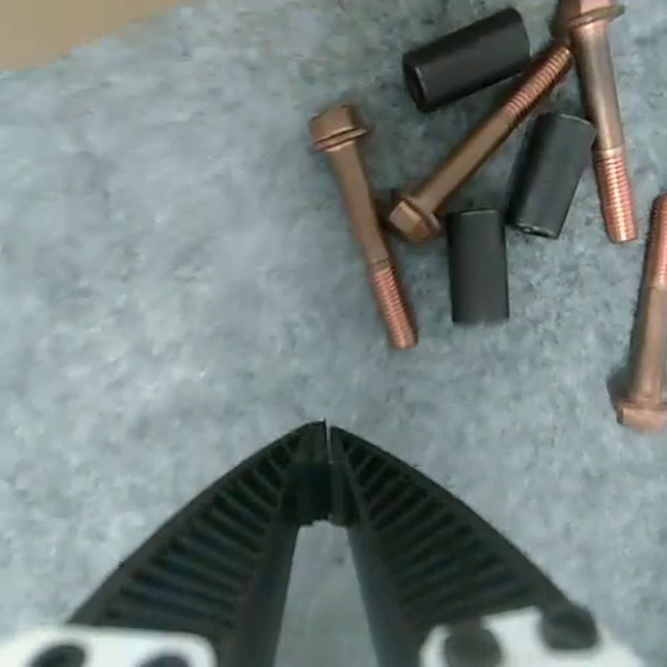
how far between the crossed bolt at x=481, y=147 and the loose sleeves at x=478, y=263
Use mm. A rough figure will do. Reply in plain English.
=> The distance separating the crossed bolt and the loose sleeves is roughly 35 millimetres.
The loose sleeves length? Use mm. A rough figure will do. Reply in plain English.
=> The physical length of the loose sleeves comes to roughly 34 millimetres.
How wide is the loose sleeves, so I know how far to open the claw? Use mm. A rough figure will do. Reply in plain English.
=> Measured across, the loose sleeves comes to 17 millimetres.
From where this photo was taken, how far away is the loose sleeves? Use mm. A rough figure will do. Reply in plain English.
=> The loose sleeves are at a depth of 189 millimetres.
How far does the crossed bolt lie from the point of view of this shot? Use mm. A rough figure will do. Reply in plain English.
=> From where the picture was taken, the crossed bolt is about 189 millimetres away.
